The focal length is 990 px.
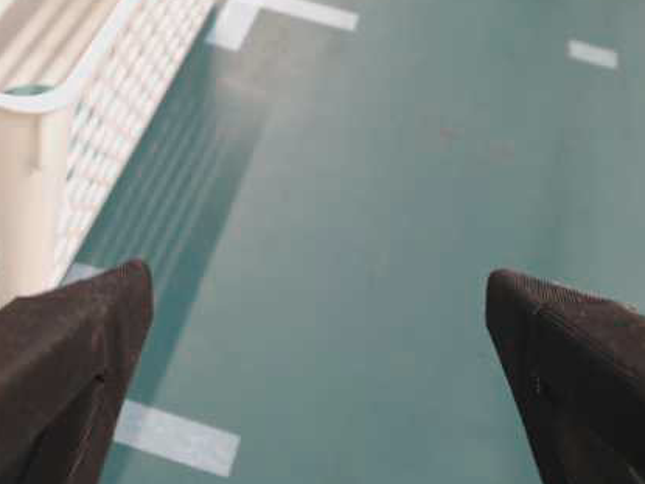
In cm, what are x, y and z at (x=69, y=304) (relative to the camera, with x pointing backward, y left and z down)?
(-13.3, 3.4, 0.8)

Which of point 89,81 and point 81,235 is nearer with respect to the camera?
point 89,81

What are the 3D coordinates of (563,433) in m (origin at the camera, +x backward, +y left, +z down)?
(-0.136, -0.033, 0.026)

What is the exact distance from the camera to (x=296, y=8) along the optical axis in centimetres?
54.5

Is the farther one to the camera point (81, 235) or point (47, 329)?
point (81, 235)

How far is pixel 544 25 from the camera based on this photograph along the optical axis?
1.935ft

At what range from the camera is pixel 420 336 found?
1.314 feet

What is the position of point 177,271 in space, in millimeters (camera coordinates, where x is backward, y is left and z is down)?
(-396, 58, 12)

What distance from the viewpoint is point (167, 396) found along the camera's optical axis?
13.97 inches

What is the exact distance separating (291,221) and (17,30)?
17.0cm

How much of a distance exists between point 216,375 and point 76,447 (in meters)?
0.228

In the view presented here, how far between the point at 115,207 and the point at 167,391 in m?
0.094

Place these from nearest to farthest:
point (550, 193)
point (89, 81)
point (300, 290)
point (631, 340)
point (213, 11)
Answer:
point (631, 340) < point (89, 81) < point (300, 290) < point (550, 193) < point (213, 11)

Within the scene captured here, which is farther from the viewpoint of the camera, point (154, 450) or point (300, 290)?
point (300, 290)

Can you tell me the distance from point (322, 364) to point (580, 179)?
189mm

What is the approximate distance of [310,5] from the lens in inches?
21.67

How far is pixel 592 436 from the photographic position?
130 millimetres

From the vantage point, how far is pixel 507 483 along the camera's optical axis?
36.1cm

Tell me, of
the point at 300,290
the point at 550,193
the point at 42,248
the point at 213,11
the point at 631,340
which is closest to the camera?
the point at 631,340

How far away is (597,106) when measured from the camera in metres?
0.543

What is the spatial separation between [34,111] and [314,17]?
0.981 ft

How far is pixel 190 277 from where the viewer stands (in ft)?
1.298

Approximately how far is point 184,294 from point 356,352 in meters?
0.071
